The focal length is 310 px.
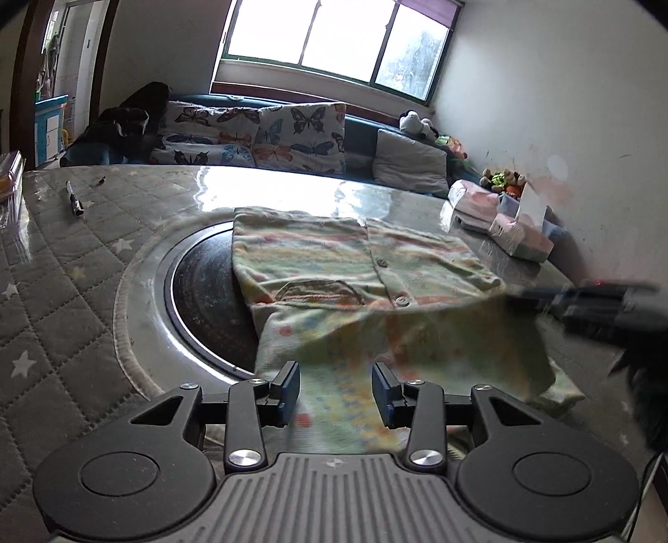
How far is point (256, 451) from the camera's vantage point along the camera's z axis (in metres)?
0.063

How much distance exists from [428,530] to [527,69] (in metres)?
2.714

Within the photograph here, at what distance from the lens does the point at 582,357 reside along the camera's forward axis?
1.037 feet

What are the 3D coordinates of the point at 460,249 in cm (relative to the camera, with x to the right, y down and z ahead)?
(18.8, -6.5, 43.7)

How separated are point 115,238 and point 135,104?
1662 millimetres

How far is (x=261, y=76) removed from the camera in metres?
2.057

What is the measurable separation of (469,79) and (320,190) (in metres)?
2.692

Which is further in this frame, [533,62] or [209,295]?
[533,62]

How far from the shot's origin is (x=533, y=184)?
5.717 ft

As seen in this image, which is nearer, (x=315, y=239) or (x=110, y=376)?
(x=110, y=376)

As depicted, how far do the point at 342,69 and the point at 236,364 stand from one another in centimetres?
295.3

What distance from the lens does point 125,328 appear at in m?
0.187

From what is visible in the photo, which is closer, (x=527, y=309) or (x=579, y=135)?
(x=527, y=309)

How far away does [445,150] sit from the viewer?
85.01 inches

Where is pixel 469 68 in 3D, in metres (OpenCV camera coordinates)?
(1.235, -2.053, 2.084)

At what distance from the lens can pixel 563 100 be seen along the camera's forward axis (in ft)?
4.431

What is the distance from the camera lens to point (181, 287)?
241mm
